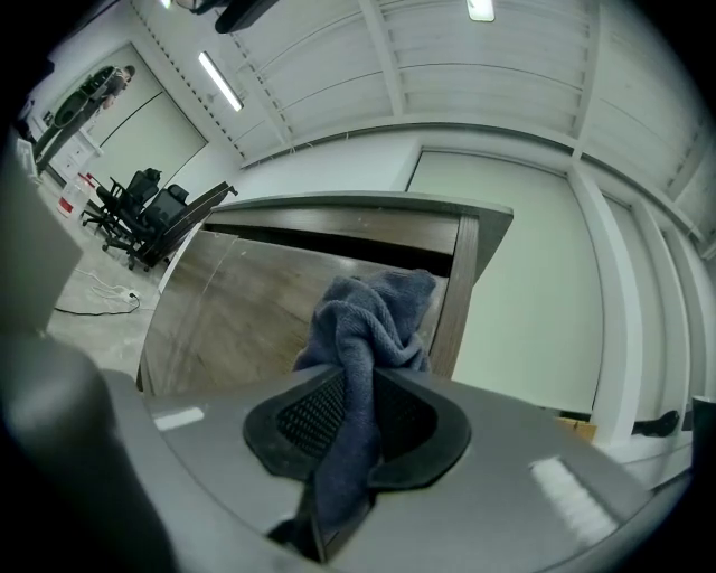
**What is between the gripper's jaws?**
A blue cloth

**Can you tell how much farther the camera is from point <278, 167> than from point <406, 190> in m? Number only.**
0.797

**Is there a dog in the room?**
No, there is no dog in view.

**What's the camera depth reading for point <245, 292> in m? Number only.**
0.190

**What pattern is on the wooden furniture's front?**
Wood grain

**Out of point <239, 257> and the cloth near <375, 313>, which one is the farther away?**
point <239, 257>

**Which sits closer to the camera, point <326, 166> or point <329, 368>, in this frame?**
point <329, 368>

